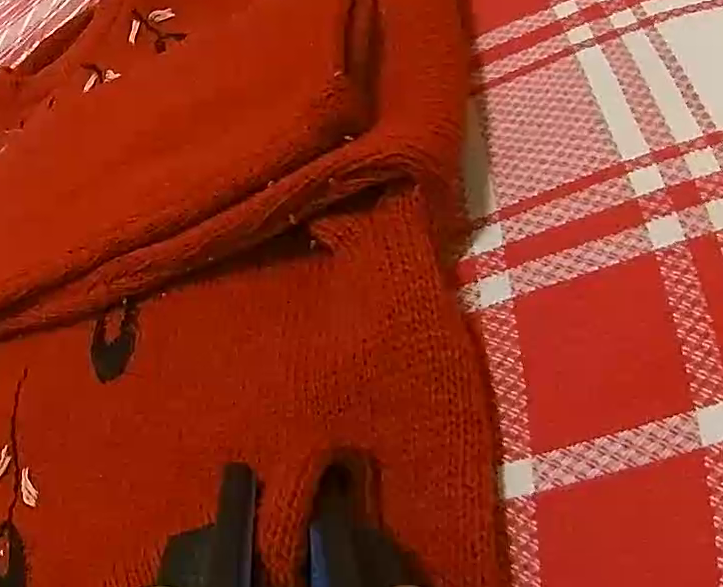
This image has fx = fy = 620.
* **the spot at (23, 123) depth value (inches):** 11
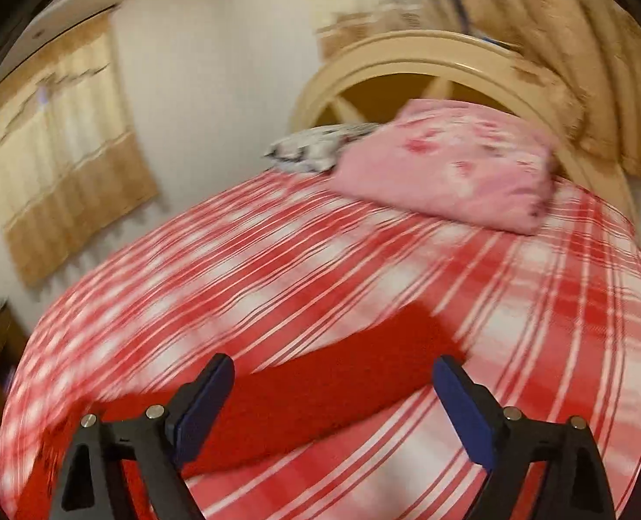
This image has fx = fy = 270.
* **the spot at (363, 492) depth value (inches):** 5
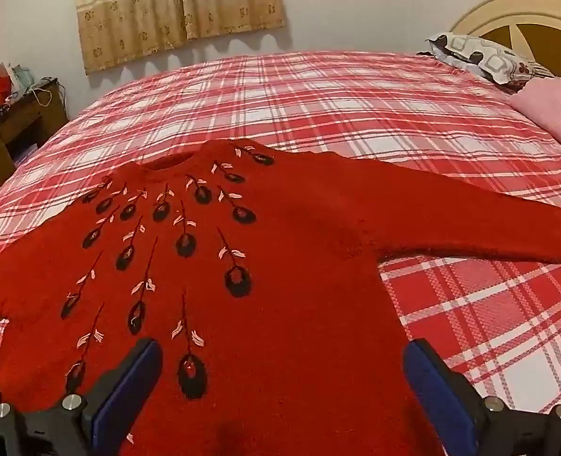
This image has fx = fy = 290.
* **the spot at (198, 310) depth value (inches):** 8
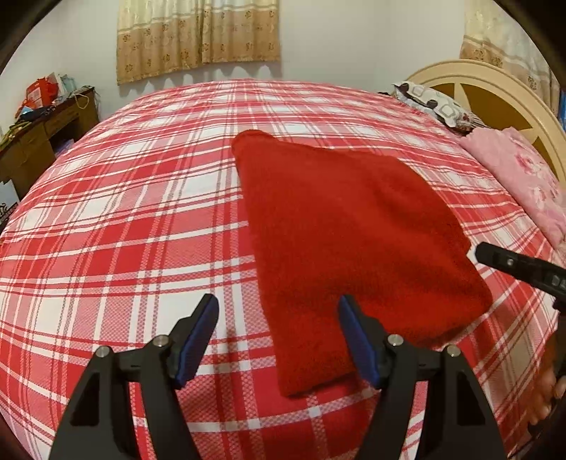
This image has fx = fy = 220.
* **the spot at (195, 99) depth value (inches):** 24
